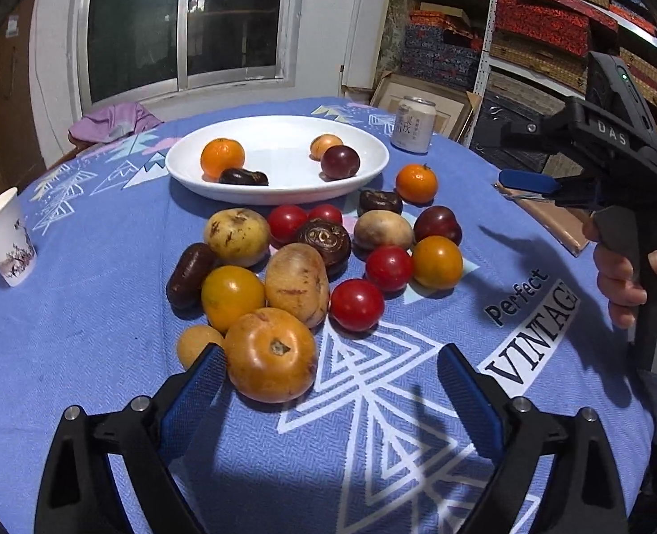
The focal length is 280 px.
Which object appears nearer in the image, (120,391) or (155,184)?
(120,391)

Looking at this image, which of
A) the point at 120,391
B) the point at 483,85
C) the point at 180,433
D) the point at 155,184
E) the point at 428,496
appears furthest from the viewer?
the point at 483,85

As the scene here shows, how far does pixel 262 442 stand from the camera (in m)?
0.107

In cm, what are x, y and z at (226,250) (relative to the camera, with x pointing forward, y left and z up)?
(16.0, 6.2, 1.0)

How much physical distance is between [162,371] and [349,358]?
0.345 feet

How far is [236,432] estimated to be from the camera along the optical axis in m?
0.109

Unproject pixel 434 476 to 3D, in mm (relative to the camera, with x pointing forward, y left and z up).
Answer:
(95, -50, -99)

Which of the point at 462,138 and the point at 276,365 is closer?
the point at 276,365

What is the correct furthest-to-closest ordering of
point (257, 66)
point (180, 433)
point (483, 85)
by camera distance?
point (257, 66), point (483, 85), point (180, 433)

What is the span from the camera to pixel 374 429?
115 millimetres

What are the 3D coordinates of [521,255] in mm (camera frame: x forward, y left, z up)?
(229, -196, 12)

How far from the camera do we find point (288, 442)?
4.26 inches

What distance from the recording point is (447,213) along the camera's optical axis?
199mm

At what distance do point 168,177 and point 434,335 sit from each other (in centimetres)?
32.5

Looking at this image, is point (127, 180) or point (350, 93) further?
point (350, 93)

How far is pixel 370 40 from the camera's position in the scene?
117.5 centimetres

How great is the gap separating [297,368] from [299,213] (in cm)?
12.2

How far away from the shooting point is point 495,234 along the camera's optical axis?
0.252 meters

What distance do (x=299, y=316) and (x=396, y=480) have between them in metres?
0.095

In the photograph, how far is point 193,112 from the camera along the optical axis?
107.3cm

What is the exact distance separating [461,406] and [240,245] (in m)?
0.144

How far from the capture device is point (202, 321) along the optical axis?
153mm

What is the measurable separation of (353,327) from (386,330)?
0.026 metres
